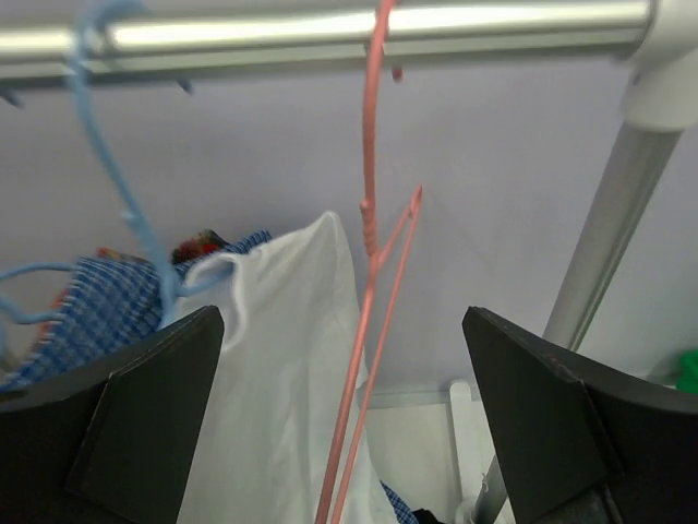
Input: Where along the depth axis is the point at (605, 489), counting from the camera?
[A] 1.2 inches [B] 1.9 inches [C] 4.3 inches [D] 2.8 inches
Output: D
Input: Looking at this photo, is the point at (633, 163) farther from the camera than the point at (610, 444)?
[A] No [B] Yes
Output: B
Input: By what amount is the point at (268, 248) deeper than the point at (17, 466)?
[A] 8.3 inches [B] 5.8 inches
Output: A
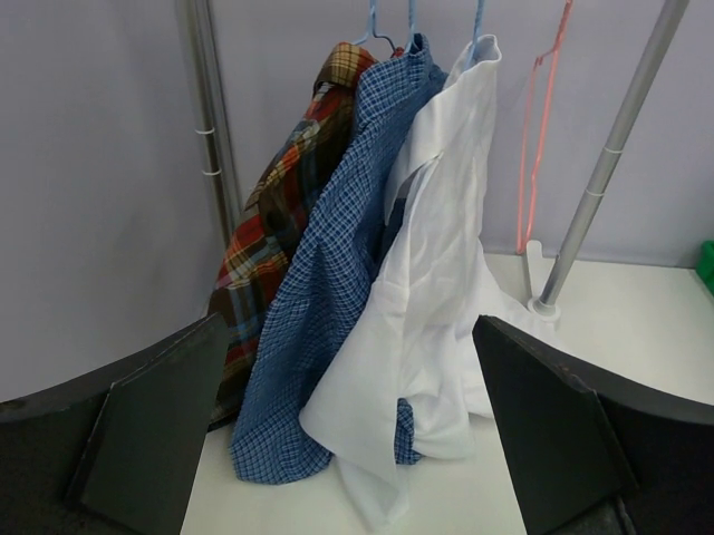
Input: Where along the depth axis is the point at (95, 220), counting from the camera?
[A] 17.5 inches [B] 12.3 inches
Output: A
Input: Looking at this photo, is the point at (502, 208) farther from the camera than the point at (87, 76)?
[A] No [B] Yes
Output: B
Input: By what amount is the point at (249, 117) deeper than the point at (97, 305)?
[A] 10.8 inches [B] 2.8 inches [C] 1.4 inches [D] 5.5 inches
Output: A
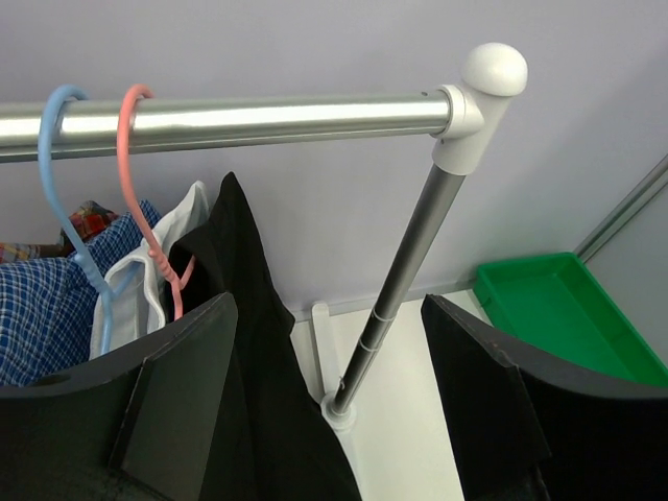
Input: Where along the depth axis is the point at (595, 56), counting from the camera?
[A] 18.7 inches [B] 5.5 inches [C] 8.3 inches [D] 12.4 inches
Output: A
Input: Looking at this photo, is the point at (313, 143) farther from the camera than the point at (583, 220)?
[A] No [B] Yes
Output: A
